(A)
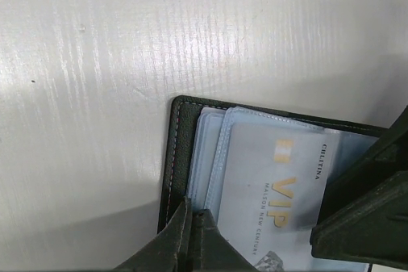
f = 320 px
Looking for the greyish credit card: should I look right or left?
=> Right.
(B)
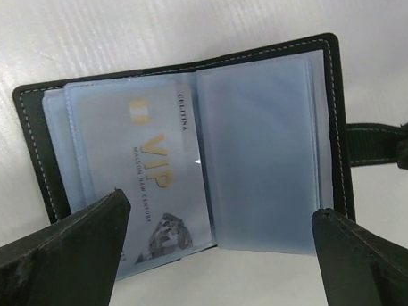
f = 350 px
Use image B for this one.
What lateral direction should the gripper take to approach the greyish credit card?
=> Left.
